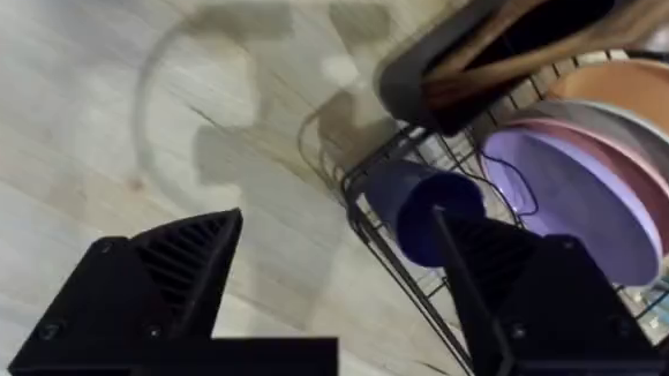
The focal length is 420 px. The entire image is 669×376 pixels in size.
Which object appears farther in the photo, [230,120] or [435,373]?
[435,373]

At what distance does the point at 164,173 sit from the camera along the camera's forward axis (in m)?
0.369

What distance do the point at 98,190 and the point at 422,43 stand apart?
29.6 centimetres

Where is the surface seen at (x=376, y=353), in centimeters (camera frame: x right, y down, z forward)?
(4.9, 19.3, 49.5)

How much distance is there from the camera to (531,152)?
39.3 cm

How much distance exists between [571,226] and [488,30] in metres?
0.238

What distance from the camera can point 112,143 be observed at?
35.0cm

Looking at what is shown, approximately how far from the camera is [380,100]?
401mm

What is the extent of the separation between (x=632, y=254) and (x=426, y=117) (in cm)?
22.4

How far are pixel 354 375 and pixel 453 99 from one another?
34.3 centimetres

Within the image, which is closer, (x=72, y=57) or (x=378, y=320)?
(x=72, y=57)

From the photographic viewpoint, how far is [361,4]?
0.370 metres

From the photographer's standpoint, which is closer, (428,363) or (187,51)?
(187,51)

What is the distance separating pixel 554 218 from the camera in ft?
1.421

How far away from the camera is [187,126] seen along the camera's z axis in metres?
0.362

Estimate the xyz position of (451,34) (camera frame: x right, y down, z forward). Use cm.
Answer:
(8.2, -10.9, 29.6)

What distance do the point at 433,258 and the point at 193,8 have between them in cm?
27.6

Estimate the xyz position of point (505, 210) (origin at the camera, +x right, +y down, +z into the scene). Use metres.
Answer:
(0.194, 0.025, 0.480)

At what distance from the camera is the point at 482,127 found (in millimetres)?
439

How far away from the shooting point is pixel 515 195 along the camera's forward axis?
17.74 inches

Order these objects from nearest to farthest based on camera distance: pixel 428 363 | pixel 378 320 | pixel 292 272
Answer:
pixel 292 272
pixel 378 320
pixel 428 363

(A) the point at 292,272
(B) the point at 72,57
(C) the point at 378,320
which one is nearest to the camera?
(B) the point at 72,57

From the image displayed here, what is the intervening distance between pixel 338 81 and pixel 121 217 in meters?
0.228
